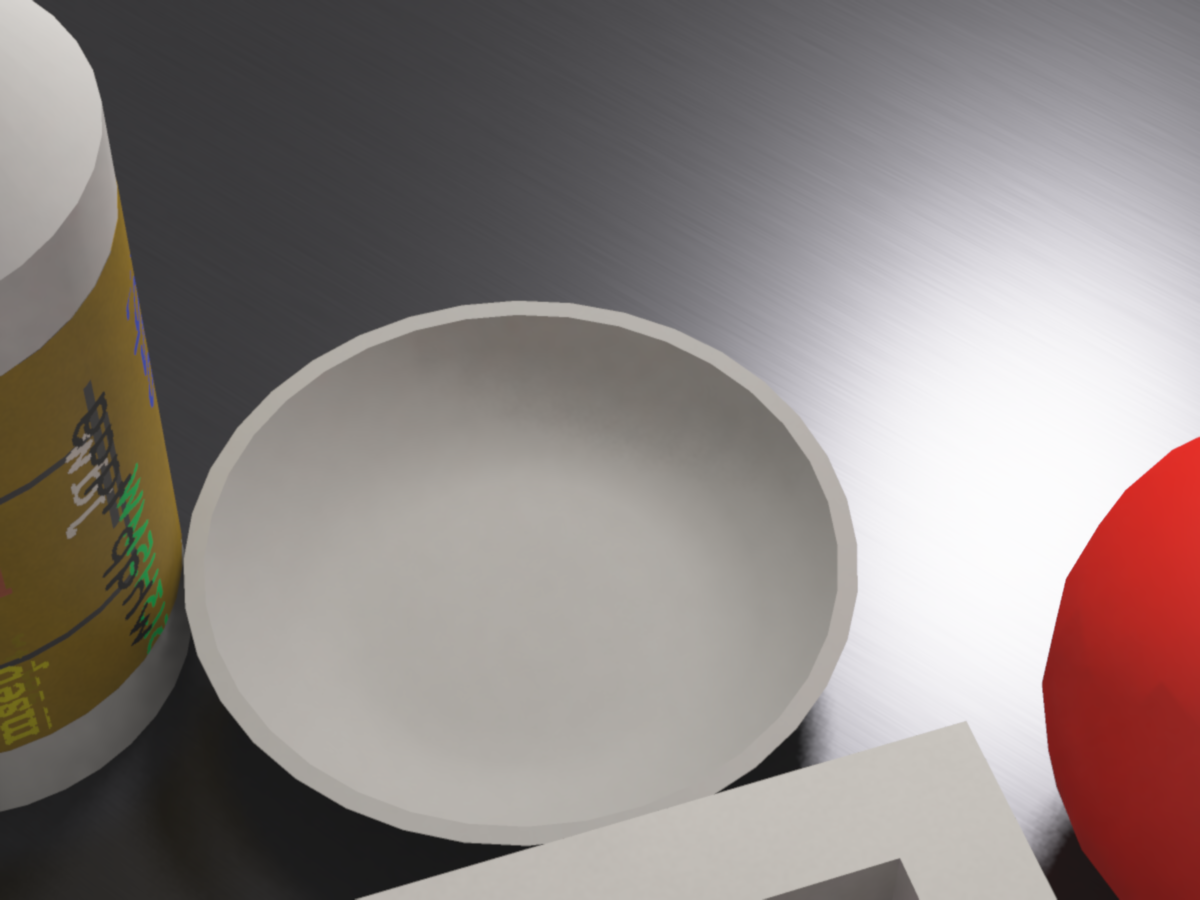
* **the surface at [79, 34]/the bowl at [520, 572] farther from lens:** the surface at [79, 34]
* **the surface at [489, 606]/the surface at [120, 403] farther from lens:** the surface at [489, 606]
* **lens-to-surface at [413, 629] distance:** 425 mm
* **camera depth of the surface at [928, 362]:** 465 mm
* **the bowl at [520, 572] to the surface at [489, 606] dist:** 8 mm
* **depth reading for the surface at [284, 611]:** 421 mm
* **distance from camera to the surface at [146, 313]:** 470 mm
